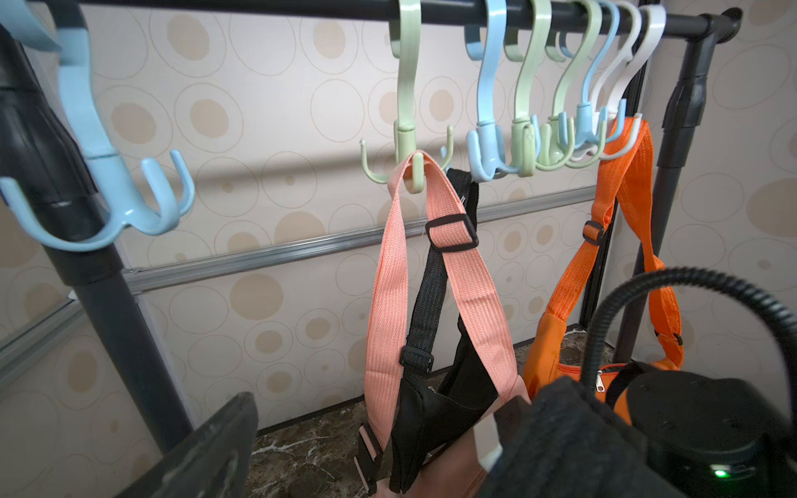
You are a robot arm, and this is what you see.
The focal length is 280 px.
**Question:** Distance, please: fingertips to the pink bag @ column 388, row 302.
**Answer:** 15.4 cm.

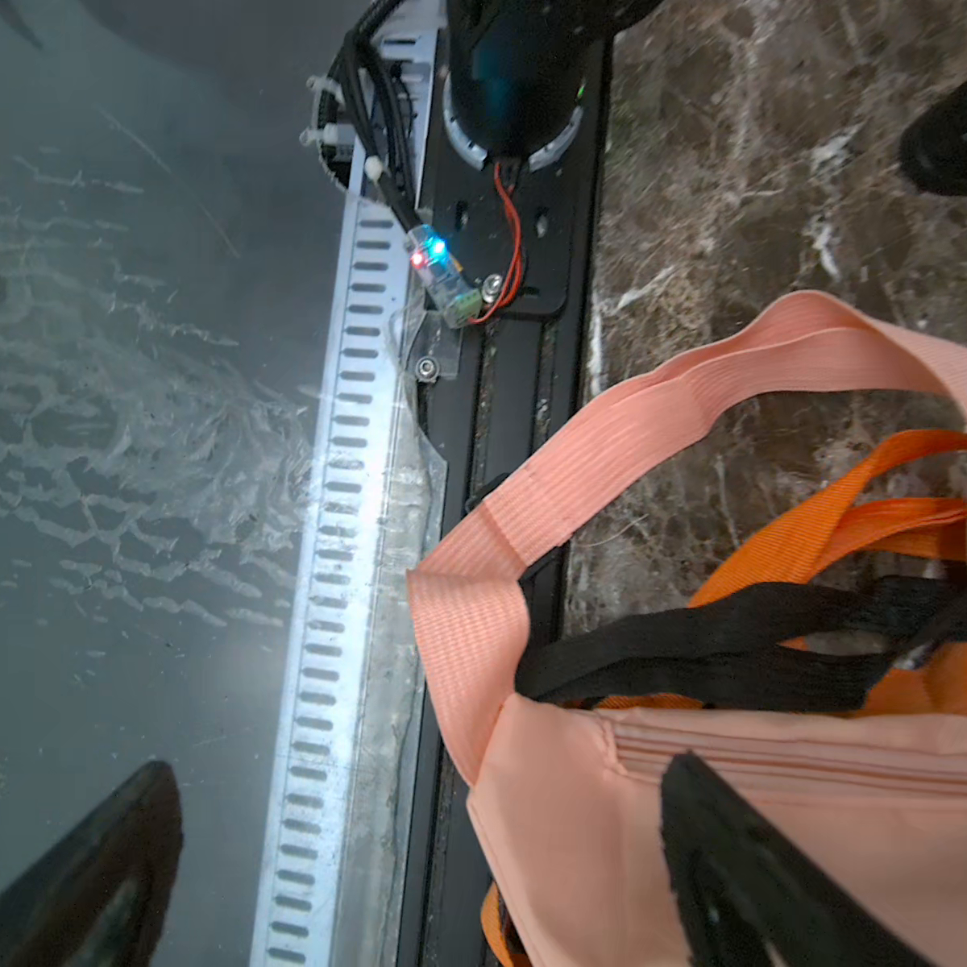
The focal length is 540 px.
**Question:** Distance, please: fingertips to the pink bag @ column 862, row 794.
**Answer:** 18.4 cm.

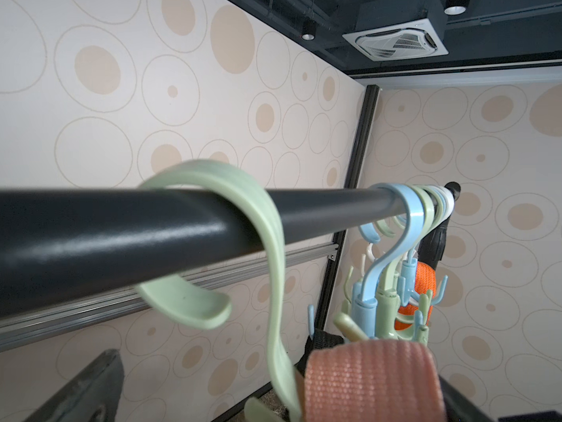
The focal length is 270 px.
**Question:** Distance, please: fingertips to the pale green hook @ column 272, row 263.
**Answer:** 4.1 cm.

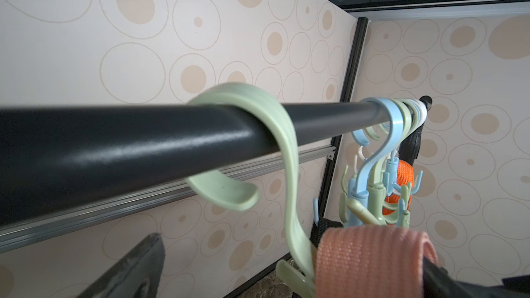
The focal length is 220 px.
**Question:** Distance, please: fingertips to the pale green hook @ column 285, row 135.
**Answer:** 5.1 cm.

